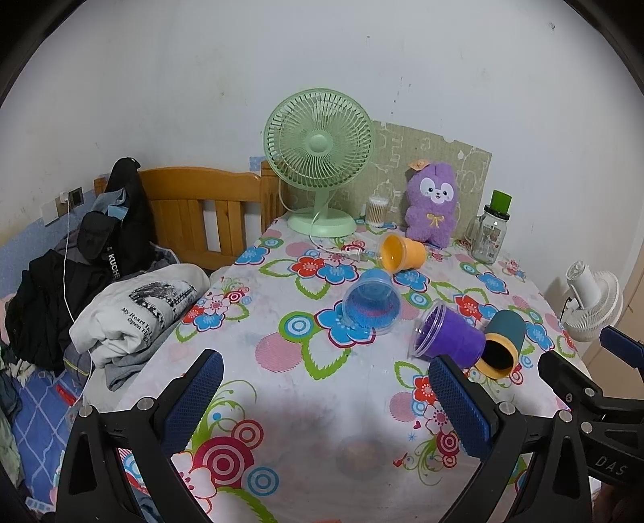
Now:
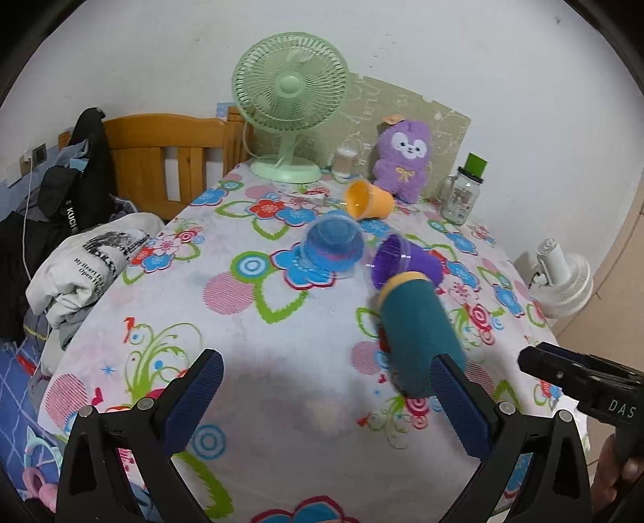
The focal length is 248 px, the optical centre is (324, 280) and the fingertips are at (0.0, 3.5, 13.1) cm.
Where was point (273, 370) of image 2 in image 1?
[319, 420]
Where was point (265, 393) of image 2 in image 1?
[312, 439]
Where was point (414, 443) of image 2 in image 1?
[443, 479]
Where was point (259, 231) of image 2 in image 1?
[302, 290]
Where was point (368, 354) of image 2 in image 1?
[405, 404]
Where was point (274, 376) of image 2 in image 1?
[320, 425]
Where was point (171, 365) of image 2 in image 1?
[229, 417]
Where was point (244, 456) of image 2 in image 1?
[292, 492]
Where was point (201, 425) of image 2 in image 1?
[255, 465]
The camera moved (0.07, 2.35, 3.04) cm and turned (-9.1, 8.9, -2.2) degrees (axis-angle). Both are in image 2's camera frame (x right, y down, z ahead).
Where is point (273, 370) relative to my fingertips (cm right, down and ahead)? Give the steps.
Same point in image 1: (319, 420)
Lens distortion: too large to triangulate
Depth by eye ≈ 19.8 cm
Right of the camera ≈ -4.3 cm
Down from the camera ≈ 7.6 cm
From the fingertips = (right, down, depth) − fingertips = (-4.3, 7.6, 19.8) − (0.0, 3.5, 13.1) = (-4.3, 4.1, 6.7) cm
Between the fingers? no
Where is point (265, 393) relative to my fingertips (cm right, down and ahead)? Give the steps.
Same point in image 1: (312, 439)
Lens distortion: too large to triangulate
Depth by eye ≈ 18.1 cm
Right of the camera ≈ -4.7 cm
Down from the camera ≈ 9.0 cm
From the fingertips = (right, down, depth) − fingertips = (-4.7, 9.0, 18.1) − (0.0, 3.5, 13.1) = (-4.7, 5.5, 5.0) cm
Between the fingers? no
